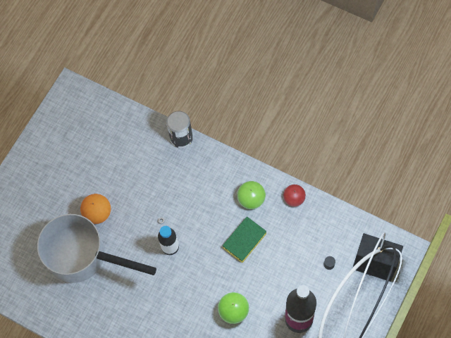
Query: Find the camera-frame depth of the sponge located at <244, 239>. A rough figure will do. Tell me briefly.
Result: Close to 2.7 m.
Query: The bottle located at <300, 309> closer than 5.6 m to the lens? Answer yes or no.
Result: Yes.
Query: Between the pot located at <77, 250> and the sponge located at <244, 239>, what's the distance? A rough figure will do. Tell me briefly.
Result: Roughly 0.5 m.
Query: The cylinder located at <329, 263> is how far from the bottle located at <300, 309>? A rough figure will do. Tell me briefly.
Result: Straight line: 0.3 m.
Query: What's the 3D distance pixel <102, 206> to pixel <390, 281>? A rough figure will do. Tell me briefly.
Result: It comes to 0.8 m.
